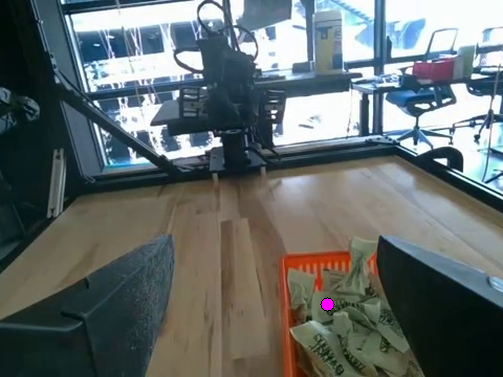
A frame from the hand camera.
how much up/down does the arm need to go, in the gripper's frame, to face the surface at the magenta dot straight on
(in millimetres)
down by 142 mm

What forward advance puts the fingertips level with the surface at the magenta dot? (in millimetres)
148 mm

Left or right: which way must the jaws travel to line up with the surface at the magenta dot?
right

